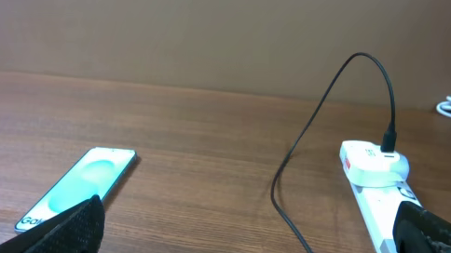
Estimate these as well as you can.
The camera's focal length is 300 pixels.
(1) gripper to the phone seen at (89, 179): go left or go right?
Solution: Left.
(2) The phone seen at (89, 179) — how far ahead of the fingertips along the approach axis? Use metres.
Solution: 0.22 m.
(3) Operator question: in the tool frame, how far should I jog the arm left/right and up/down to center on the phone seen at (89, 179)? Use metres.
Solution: Left: 0.20 m / down: 0.16 m.
